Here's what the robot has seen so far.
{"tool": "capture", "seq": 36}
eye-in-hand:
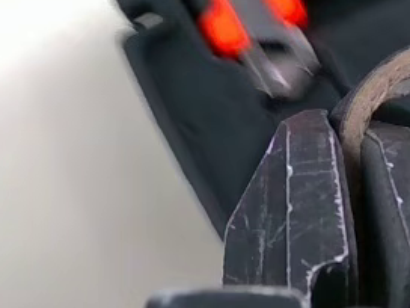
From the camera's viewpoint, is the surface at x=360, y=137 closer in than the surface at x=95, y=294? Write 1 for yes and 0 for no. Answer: 1
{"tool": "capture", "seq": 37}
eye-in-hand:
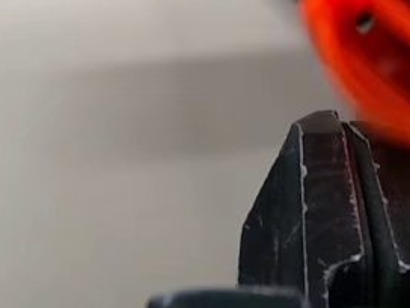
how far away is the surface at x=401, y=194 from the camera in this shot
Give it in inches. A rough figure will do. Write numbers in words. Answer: Three inches
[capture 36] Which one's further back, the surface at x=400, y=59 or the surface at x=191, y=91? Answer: The surface at x=191, y=91
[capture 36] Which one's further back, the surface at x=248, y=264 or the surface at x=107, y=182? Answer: The surface at x=107, y=182
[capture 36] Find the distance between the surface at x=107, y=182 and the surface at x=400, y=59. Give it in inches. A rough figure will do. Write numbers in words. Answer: Four inches
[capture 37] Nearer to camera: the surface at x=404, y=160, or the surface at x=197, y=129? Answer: The surface at x=404, y=160
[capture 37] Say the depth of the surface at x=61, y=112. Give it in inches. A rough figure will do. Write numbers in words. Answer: Five inches
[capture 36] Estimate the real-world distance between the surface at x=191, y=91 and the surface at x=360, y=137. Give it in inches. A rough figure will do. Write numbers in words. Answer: Three inches
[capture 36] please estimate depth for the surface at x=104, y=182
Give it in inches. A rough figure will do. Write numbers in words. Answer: Seven inches
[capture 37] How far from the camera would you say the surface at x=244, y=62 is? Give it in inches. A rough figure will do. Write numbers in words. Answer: Five inches
